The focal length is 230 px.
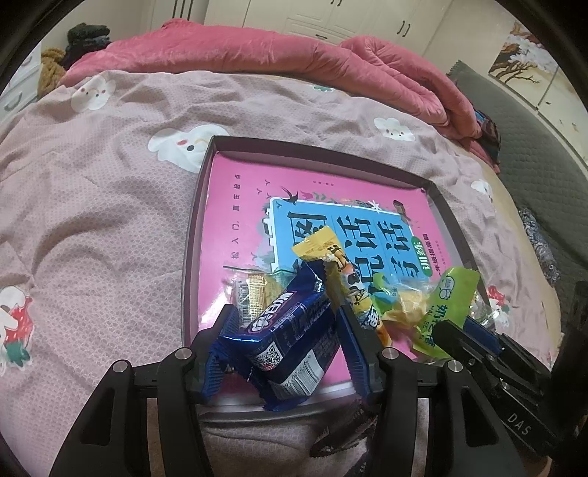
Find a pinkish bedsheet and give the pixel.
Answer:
[92, 219]

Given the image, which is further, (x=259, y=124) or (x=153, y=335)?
(x=259, y=124)

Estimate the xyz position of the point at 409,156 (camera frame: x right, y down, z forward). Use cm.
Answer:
(19.3, -15.2, 30.6)

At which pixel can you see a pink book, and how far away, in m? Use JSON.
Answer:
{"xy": [257, 191], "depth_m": 0.204}

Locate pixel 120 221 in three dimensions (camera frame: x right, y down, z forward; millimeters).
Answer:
(-137, -24, 146)

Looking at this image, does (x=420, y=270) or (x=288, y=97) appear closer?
(x=420, y=270)

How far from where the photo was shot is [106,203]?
137 millimetres

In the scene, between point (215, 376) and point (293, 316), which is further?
point (293, 316)

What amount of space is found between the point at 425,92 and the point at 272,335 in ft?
3.193

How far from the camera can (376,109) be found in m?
0.375

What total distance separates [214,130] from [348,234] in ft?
0.629

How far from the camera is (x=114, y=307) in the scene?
12.0cm

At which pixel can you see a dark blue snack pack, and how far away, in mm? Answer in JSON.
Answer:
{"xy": [290, 337], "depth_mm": 100}

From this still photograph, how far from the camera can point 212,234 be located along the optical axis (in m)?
0.168

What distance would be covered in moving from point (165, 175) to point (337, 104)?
338 mm

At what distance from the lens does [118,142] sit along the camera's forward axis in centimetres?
18.1

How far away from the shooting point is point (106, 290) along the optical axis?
0.124m

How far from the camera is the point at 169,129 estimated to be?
210 mm

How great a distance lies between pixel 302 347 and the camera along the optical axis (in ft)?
0.343

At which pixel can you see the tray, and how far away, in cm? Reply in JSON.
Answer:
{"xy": [191, 235], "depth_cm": 13.8}

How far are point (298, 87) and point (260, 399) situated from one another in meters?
0.445
